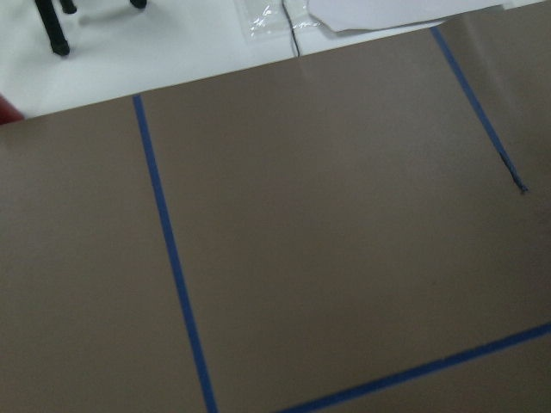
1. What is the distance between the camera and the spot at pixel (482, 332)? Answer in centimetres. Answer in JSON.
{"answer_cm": 41.1}
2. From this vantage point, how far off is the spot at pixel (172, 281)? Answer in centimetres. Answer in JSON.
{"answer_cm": 42.2}
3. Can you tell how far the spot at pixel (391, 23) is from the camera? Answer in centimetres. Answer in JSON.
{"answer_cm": 53.7}
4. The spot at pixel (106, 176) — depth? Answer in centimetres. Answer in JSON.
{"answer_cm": 45.6}
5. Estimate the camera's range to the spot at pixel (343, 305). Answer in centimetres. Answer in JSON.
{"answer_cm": 41.9}
